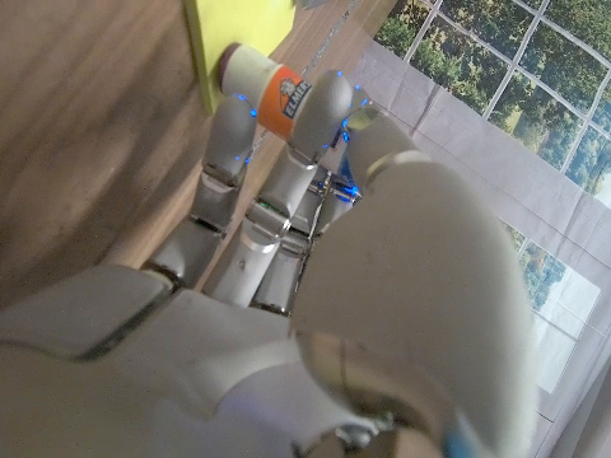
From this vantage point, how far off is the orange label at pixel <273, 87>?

I'd say 12.0 centimetres.

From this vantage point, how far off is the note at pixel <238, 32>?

I'd say 13.4 centimetres.

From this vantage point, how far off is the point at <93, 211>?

I'd say 12.5 centimetres.

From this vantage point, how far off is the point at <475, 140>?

I'd say 55.7 centimetres.

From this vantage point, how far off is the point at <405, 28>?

I'd say 57.1 centimetres.

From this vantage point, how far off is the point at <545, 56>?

I'd say 57.4 centimetres.

